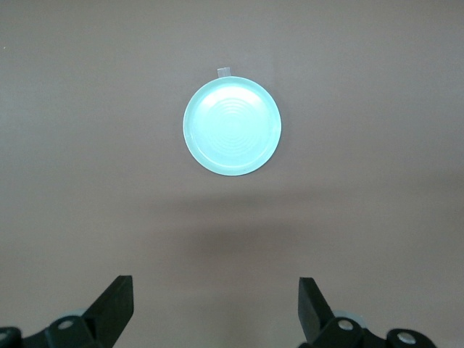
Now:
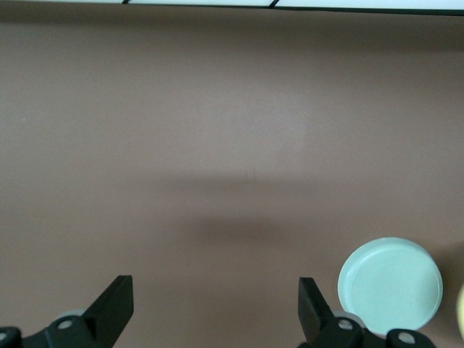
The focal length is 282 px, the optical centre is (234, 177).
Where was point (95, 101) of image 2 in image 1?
[70, 17]
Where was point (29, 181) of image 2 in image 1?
[20, 105]
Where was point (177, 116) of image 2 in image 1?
[150, 22]
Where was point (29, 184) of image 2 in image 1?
[20, 108]
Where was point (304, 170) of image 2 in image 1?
[275, 58]
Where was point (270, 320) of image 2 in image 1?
[262, 208]
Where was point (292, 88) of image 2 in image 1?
out of view
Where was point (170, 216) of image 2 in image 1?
[157, 120]
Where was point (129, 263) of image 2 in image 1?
[125, 172]
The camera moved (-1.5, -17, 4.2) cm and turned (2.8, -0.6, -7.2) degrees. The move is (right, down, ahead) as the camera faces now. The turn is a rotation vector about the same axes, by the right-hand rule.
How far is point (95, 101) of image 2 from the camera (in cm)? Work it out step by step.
Same point in image 1: (70, 17)
Lens distortion: small
With the camera's turn undone = (70, 17) rotated by (-2.8, 0.6, 7.2) degrees = (98, 17)
Disparity in y = 17 - 101 = -84 px
Pixels from centre = 17 - 177 = -160 px
Depth = (focal length * move down - pixels from centre * move ahead) / disparity = (282 * (-17) - (-160) * 4.2) / (-84) = (-4794 - (-672)) / (-84) = -4122 / (-84) = 49.1 cm
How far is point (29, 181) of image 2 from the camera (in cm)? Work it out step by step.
Same point in image 1: (20, 105)
Lens distortion: small
With the camera's turn undone = (20, 105) rotated by (-2.8, 0.6, 7.2) degrees = (37, 95)
Disparity in y = 95 - 181 = -86 px
Pixels from centre = 95 - 177 = -82 px
Depth = (focal length * move down - pixels from centre * move ahead) / disparity = (282 * (-17) - (-82) * 4.2) / (-86) = (-4794 - (-344.4)) / (-86) = -4449.6 / (-86) = 51.7 cm
